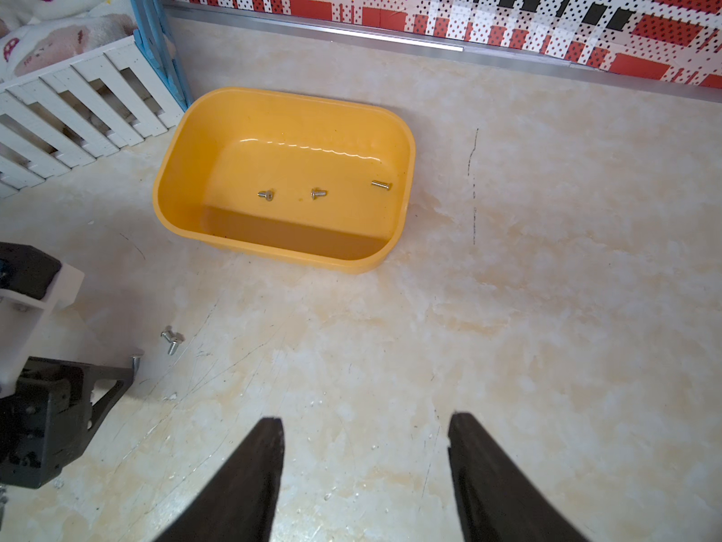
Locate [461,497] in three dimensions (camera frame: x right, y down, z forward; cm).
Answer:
(3.1, 6.5, 9.4)

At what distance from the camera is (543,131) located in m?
0.382

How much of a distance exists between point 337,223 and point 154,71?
249 millimetres

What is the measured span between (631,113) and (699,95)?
0.105m

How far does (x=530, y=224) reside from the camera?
0.346 meters

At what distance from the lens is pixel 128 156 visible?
0.387 meters

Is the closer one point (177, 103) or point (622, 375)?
point (622, 375)

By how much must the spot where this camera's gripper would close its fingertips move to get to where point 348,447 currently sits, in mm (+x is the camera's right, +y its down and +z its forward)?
(-12, 105, 192)

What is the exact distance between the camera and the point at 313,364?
310 millimetres

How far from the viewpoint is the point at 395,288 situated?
0.330 m

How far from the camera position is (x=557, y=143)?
1.234 ft

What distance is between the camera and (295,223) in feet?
1.151

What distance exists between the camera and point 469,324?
0.316 meters

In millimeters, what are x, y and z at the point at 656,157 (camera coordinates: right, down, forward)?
(358, -128, 366)

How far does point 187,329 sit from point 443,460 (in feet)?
0.931

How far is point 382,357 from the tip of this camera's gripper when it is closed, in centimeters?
21.7

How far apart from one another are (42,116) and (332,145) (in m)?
0.308

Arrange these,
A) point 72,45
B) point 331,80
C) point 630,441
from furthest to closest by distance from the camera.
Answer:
point 331,80, point 72,45, point 630,441

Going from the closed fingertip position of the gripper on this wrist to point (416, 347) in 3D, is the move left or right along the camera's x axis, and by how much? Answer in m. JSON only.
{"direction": "right", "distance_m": 0.056}

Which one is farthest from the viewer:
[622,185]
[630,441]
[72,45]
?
[622,185]

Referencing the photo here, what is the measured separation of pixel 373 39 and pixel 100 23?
13.30 inches

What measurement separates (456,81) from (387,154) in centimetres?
16.3

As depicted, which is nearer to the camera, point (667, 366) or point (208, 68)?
point (667, 366)

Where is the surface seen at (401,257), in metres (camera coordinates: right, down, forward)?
(0.046, -0.014, 0.339)

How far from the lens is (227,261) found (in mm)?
344

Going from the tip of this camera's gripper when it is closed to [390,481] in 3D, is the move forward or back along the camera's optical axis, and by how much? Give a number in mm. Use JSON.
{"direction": "forward", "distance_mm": 183}

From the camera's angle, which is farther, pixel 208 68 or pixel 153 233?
pixel 208 68
